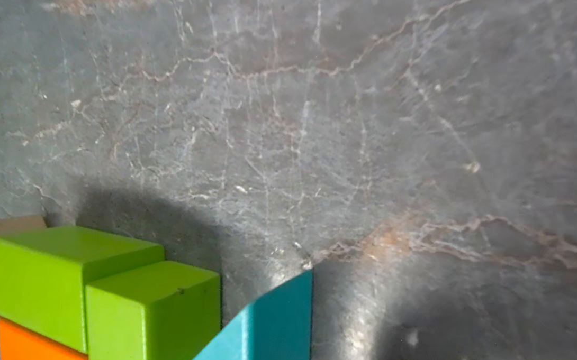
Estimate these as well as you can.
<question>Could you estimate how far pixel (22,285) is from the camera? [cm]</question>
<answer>approx. 15.4 centimetres</answer>
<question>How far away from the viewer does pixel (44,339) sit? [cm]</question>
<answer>approx. 15.1 centimetres</answer>
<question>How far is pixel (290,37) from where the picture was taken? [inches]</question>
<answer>approx. 4.6 inches</answer>
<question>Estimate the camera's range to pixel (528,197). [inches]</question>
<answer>approx. 3.1 inches</answer>
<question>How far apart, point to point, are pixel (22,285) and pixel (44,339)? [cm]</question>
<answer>approx. 2.0 centimetres</answer>
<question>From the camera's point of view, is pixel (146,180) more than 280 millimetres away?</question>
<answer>no</answer>
